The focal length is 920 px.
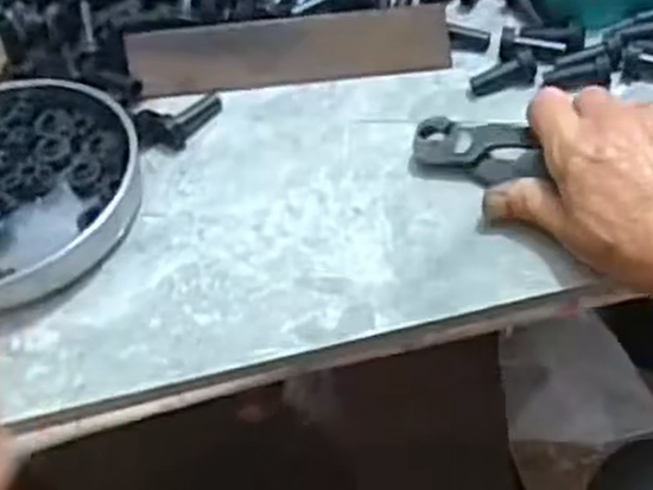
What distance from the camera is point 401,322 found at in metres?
0.435

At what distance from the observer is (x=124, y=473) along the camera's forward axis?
107.7 cm

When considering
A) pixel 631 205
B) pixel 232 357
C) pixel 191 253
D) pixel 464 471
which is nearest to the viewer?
pixel 631 205

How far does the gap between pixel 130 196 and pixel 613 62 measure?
10.70 inches

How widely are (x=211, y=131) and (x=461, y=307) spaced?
0.186 meters

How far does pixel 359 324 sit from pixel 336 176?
0.093m

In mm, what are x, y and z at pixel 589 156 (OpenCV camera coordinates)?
(118, -40, 401)

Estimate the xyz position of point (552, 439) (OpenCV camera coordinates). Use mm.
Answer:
(287, 248, 1143)

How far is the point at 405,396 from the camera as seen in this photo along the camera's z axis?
1.141m

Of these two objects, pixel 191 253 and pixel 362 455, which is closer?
pixel 191 253

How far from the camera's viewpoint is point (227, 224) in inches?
19.42

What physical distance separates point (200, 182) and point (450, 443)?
0.727 meters

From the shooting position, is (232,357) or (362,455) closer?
(232,357)

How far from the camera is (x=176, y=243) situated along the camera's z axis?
0.491m

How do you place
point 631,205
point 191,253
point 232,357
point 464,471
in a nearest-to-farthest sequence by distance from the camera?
point 631,205 < point 232,357 < point 191,253 < point 464,471

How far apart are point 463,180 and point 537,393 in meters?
0.758

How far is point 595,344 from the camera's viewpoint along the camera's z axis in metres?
1.160

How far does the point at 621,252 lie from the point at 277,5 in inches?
11.21

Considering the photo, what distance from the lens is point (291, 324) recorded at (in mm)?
447

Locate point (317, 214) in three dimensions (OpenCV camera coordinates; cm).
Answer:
(-0.3, -1.6, 48.4)

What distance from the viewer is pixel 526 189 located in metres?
0.433

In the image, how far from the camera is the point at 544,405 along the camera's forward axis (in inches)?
45.89

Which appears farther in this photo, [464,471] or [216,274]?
[464,471]
